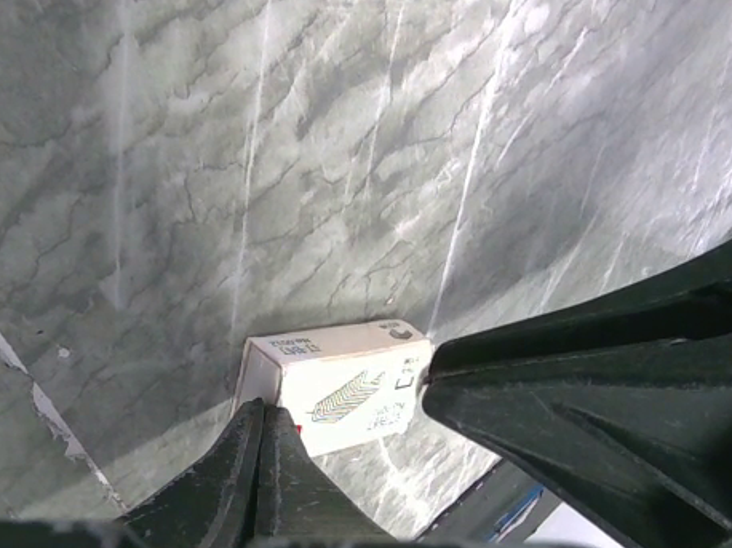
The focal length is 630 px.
Does the small box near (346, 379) lie on the left-hand or right-hand side of the gripper? Return JSON.
=> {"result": "right"}
How far to go forward till I'm level with the small box (m)? Return JSON.
=> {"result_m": 0.012}
